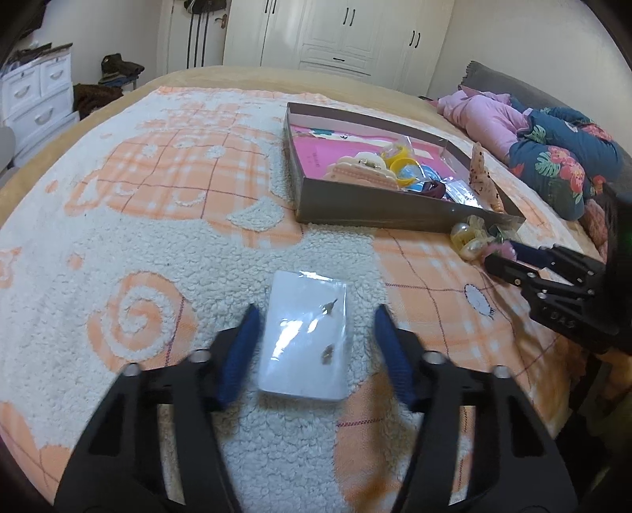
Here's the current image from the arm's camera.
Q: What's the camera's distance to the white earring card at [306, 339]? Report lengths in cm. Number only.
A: 10.4
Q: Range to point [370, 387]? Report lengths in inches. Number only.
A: 4.0
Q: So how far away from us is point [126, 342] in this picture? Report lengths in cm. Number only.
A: 8.8
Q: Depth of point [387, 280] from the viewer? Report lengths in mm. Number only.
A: 153
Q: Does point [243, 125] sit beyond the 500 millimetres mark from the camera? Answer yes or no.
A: No.
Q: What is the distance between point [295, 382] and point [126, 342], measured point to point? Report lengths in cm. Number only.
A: 8.6
